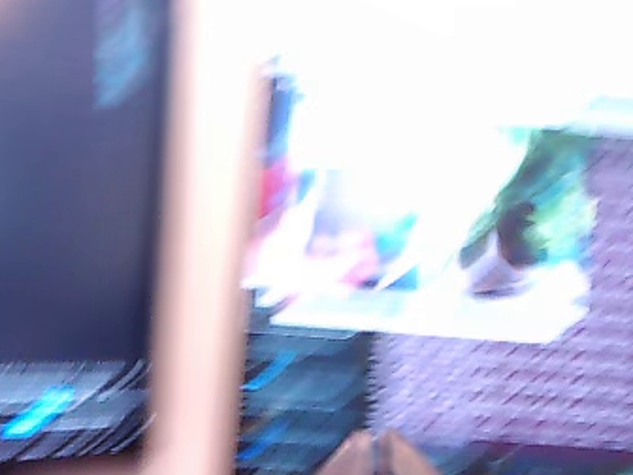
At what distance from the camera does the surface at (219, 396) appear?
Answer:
Approx. 22.7 inches
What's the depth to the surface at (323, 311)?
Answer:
Approx. 21.2 inches
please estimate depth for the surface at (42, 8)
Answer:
Approx. 21.0 inches
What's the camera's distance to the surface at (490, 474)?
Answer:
Approx. 20.8 inches
